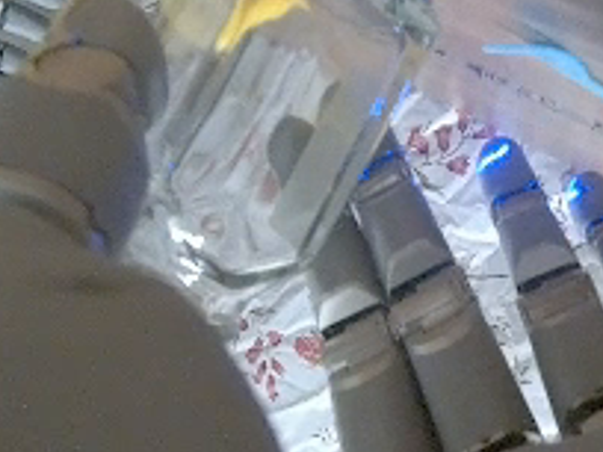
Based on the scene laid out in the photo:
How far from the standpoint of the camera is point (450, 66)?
0.386 metres

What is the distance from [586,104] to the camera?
25.9cm

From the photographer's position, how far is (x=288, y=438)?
697mm

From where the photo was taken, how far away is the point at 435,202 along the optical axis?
24.57 inches

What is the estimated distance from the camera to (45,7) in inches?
16.15

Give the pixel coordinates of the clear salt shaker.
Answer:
(273, 119)

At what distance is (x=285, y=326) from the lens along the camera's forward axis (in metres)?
0.706
